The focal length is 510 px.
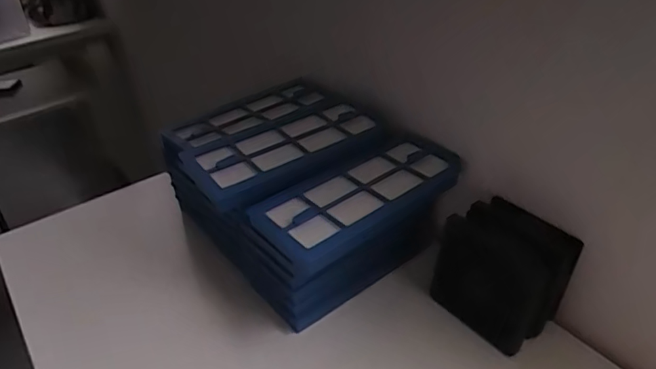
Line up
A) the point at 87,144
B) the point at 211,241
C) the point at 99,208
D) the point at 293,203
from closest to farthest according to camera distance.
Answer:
the point at 293,203 < the point at 211,241 < the point at 99,208 < the point at 87,144

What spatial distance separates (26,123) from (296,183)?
3.486ft

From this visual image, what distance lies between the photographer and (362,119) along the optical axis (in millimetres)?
540

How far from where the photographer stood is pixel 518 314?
44.4cm

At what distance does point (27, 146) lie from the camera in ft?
4.41

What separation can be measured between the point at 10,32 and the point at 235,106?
0.73 metres

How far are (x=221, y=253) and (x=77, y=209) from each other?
0.21 metres

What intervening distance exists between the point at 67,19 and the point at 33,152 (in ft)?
1.38

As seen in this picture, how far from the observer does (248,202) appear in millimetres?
454

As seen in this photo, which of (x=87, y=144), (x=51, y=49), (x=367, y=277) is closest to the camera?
(x=367, y=277)

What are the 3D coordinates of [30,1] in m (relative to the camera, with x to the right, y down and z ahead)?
(-0.661, -0.408, 1.125)

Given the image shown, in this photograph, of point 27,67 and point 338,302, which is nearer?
point 338,302

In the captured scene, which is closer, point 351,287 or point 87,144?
point 351,287

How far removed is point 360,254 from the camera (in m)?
0.47

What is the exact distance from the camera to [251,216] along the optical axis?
44.5 centimetres

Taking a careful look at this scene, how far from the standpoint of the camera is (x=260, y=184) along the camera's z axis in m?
0.46

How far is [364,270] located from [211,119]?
25.0 centimetres

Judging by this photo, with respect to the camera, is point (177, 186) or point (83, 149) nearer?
point (177, 186)

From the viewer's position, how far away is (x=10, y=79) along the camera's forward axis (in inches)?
48.52

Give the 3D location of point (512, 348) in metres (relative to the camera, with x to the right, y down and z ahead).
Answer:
(0.162, 0.144, 0.443)

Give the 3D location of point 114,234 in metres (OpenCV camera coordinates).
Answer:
(-0.264, 0.062, 0.627)

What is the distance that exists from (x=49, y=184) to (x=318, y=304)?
51.21 inches

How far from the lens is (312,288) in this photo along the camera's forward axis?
0.45 meters
